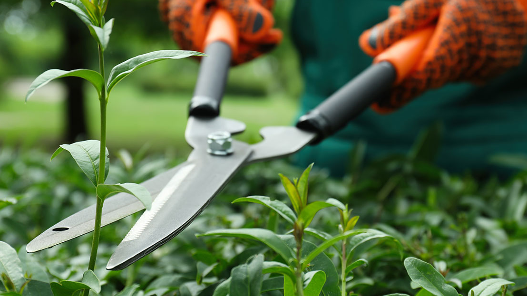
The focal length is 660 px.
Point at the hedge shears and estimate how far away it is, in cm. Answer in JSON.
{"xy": [223, 149], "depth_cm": 56.5}
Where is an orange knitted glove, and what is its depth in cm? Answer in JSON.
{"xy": [461, 25], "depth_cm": 69.2}
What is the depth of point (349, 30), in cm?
90.2
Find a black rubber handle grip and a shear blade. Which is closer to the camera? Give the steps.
Black rubber handle grip: at (349, 101), depth ≈ 62.0 cm
Shear blade: at (108, 214), depth ≈ 46.2 cm
Comparison: 46.2 < 62.0
Answer: shear blade
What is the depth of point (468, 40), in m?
0.704
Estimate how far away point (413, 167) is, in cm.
74.5
